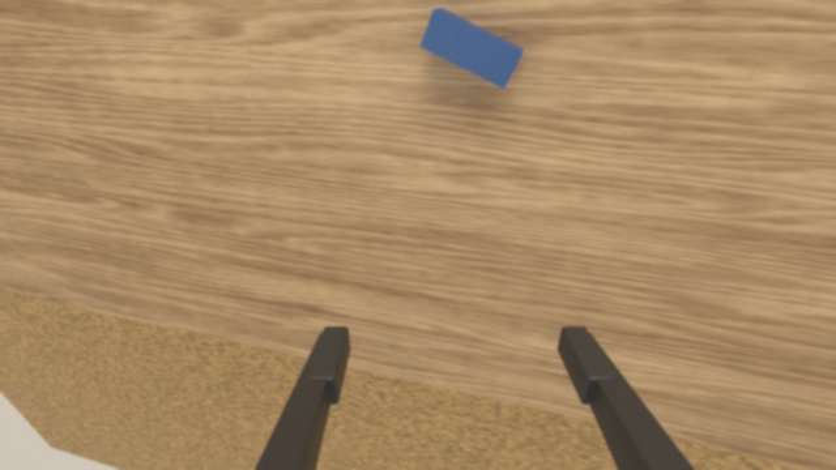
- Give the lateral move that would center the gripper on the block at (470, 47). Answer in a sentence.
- The lateral offset of the block at (470, 47) from the gripper fingertips is 33 mm right.
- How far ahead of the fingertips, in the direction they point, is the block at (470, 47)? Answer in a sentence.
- The gripper's remaining advance to be level with the block at (470, 47) is 271 mm.
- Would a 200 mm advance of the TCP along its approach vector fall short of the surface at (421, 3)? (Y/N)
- Y
